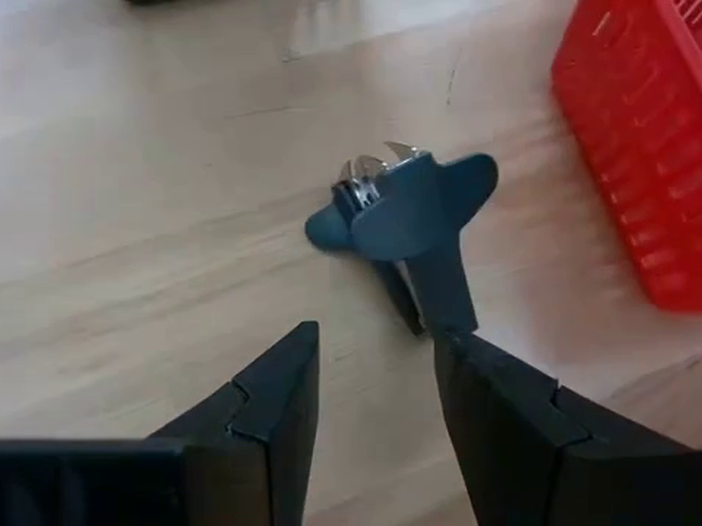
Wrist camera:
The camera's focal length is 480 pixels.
If the robot turns its camera a little to the right, does the red basket near column 680, row 174 move toward the middle of the view?
=> Yes
If the red basket near column 680, row 174 were slid straight up to the top edge of the photo, would it still be in the right half?
=> Yes
